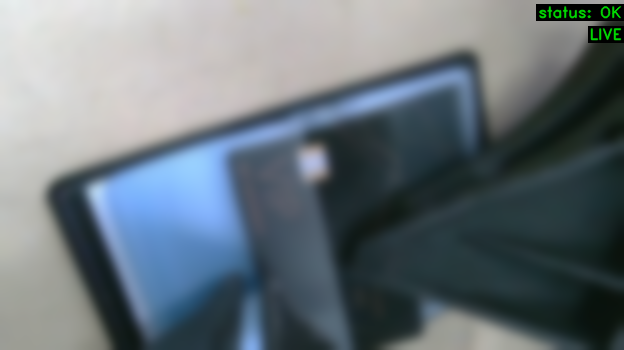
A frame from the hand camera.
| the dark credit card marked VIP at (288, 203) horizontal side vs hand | right |
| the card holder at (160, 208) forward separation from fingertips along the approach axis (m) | 0.010 |
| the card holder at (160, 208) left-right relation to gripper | left |
